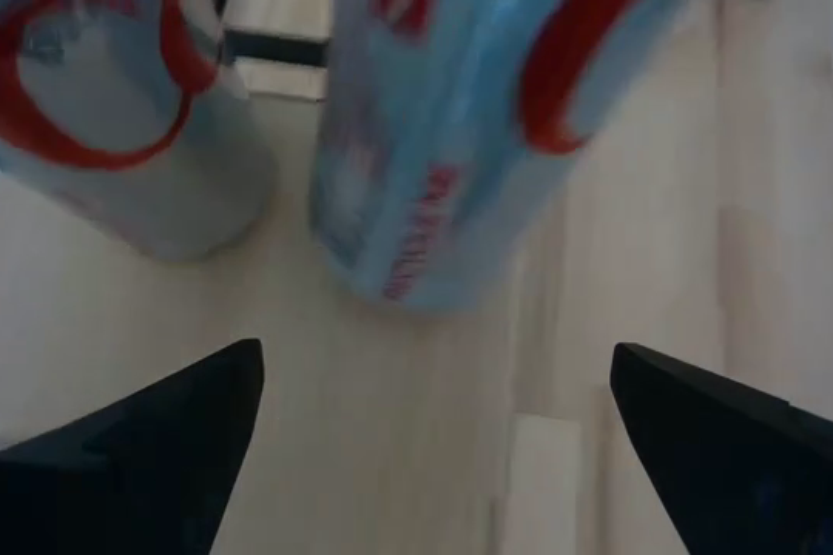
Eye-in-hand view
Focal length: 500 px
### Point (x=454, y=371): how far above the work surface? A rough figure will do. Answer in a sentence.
Point (x=454, y=371) is 0 in above the work surface.

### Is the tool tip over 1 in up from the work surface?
yes

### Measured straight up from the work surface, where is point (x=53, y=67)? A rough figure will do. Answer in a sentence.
Point (x=53, y=67) is 4 in above the work surface.

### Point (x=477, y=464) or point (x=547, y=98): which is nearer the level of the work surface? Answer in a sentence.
Of point (x=477, y=464) and point (x=547, y=98), point (x=477, y=464) is lower.

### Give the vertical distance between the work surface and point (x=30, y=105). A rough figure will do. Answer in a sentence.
Measured up from the work surface, point (x=30, y=105) is at 4 in.

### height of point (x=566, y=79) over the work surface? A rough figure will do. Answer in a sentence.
Measured up from the work surface, point (x=566, y=79) is at 4 in.

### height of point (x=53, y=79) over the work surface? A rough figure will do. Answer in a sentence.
Relative to the work surface, the height of point (x=53, y=79) is 4 in.

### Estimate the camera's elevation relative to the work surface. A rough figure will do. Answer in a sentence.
The lens's height over the work surface is 7 in.

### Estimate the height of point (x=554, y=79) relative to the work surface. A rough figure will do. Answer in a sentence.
Measured up from the work surface, point (x=554, y=79) is at 4 in.

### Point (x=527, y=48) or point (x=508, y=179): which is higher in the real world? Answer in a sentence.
The one that's higher is point (x=527, y=48).

